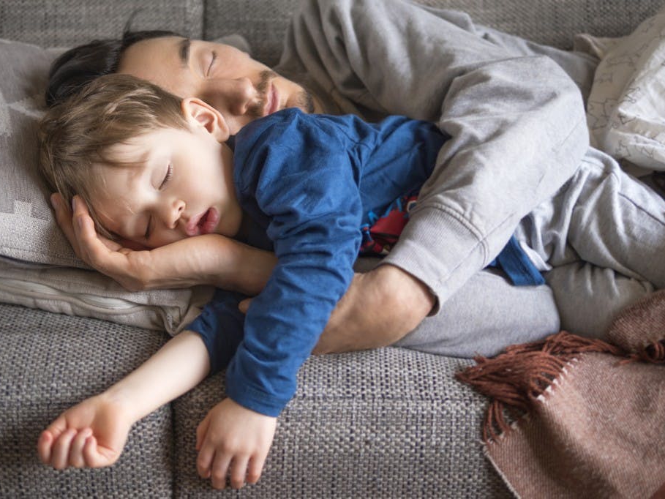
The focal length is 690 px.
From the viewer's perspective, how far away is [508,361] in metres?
1.01

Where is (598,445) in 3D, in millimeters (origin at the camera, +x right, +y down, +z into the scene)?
(367, 270, 953)

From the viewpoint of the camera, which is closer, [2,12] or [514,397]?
[514,397]

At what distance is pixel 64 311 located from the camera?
43.8 inches

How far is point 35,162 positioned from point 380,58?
670 mm

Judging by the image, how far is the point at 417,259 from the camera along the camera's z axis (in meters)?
0.97

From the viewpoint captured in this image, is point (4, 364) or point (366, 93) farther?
point (366, 93)

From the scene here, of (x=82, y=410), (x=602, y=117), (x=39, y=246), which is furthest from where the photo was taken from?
(x=602, y=117)

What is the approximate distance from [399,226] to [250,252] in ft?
0.82

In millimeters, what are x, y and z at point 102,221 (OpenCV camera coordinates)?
(-354, -43, 1048)

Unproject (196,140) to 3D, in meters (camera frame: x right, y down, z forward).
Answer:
(-0.21, -0.17, 1.05)

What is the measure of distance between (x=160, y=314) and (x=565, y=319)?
66cm

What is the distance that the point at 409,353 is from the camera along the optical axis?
3.51 ft

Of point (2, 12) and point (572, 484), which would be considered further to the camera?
point (2, 12)

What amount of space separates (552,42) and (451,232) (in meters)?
0.90

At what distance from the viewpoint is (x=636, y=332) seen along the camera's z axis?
1.05 m

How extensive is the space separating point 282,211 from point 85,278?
359 mm

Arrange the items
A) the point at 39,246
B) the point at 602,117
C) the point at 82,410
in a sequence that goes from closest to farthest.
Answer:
the point at 82,410
the point at 39,246
the point at 602,117

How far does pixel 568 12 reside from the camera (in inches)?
65.5

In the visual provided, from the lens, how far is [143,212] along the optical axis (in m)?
1.01

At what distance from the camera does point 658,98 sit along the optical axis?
4.29 ft

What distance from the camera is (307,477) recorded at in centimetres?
98

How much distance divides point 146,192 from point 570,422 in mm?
681
